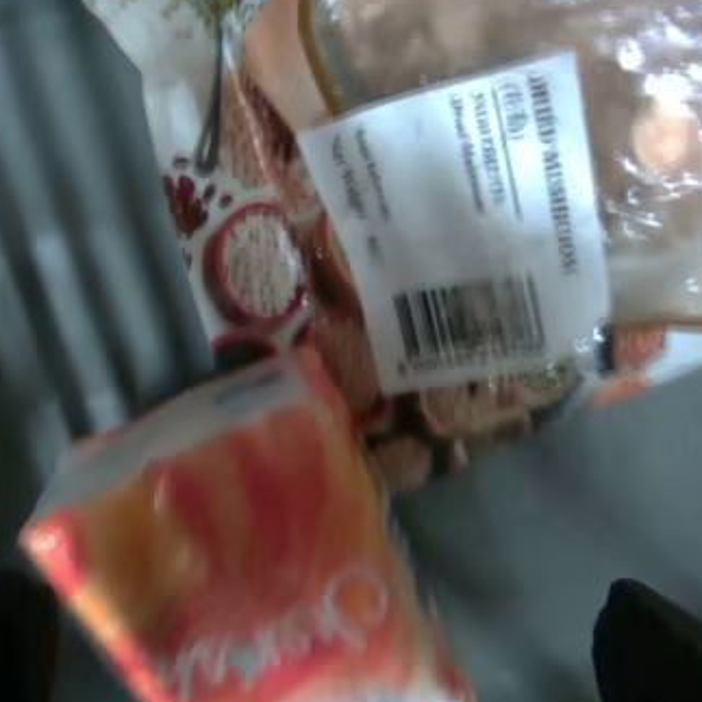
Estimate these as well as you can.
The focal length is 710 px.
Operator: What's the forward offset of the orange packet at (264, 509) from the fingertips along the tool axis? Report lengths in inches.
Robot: Still 0.4 in.
